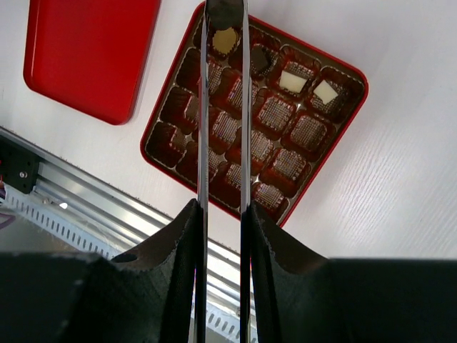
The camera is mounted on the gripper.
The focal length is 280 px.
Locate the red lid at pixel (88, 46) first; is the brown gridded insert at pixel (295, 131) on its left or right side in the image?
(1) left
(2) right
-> (2) right
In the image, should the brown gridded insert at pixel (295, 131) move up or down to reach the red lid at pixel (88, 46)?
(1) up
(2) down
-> (1) up
